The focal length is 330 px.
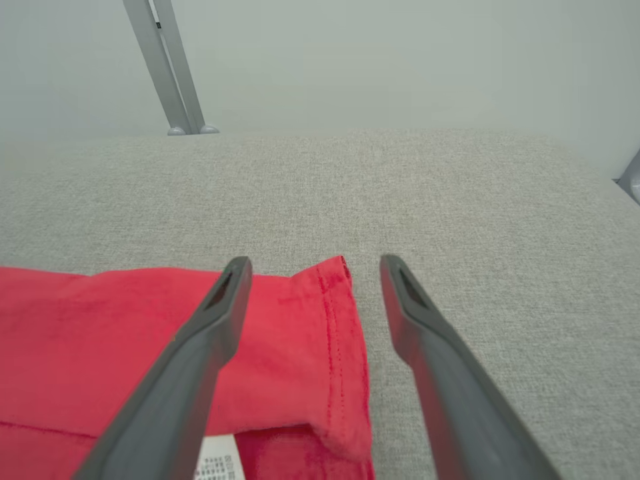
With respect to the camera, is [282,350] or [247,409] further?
[282,350]

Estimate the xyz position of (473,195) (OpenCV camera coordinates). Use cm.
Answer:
(12.6, -3.7, 27.5)

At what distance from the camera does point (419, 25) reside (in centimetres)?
55.0

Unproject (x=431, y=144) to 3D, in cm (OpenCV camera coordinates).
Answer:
(11.3, -9.7, 33.8)

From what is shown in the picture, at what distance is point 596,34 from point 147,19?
0.77 m

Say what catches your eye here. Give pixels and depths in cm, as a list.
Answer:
- red hem (337, 314): 17.8 cm
- grey post (166, 67): 59.3 cm

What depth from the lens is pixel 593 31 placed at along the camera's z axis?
0.56 meters

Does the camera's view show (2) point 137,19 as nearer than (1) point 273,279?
No

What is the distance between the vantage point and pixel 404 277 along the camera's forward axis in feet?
0.31

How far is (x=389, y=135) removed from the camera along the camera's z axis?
35.6 cm

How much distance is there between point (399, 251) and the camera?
8.99 inches

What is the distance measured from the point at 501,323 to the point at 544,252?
75 mm

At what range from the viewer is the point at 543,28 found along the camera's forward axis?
55.4cm

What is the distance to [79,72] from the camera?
1.947 ft

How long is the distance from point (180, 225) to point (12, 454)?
0.16 metres

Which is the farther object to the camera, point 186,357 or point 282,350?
point 282,350

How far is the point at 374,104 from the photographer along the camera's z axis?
0.65 meters

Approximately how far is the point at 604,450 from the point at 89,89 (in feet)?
2.78
